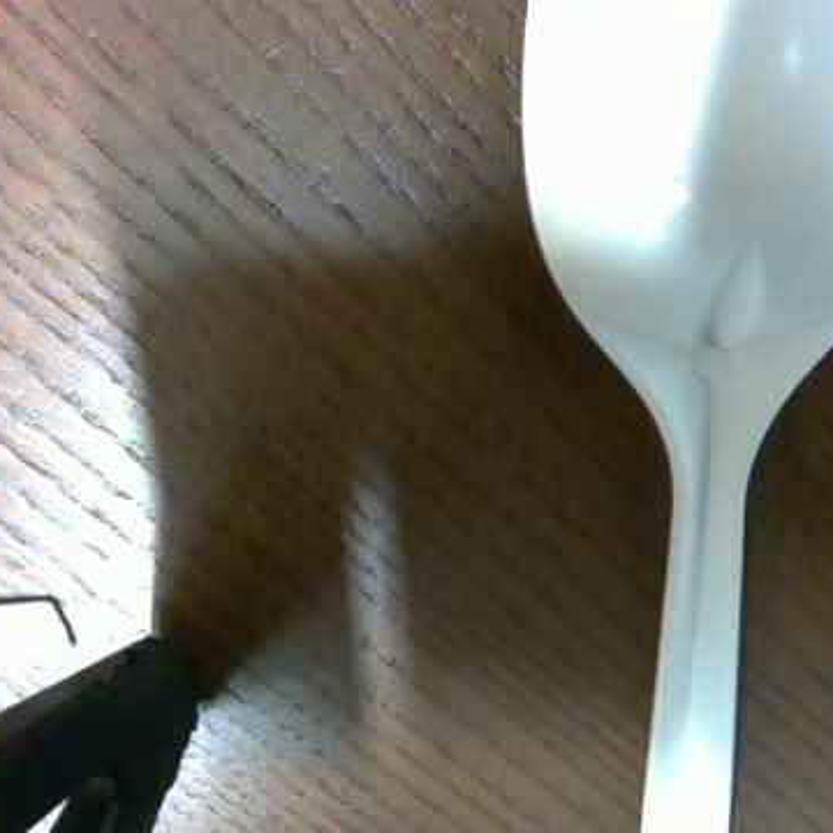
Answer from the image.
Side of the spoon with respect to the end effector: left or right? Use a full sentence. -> In this image, the spoon sits on the gripper's right.
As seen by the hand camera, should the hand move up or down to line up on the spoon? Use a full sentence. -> To aim directly at the spoon, the end effector must shift, in its own camera frame, up.
